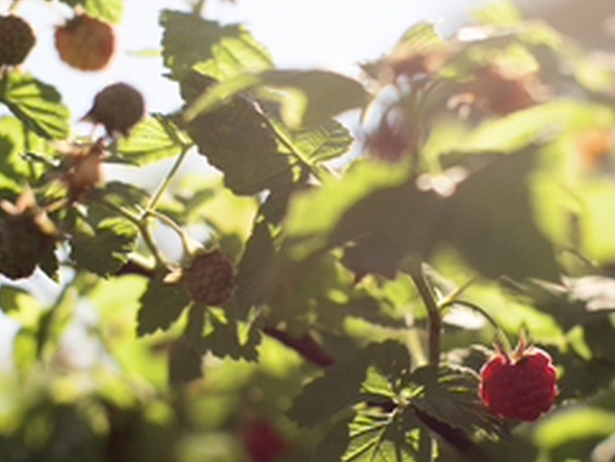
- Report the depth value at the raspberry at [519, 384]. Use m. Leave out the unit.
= 0.23
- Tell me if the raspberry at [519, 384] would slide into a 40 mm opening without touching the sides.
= yes
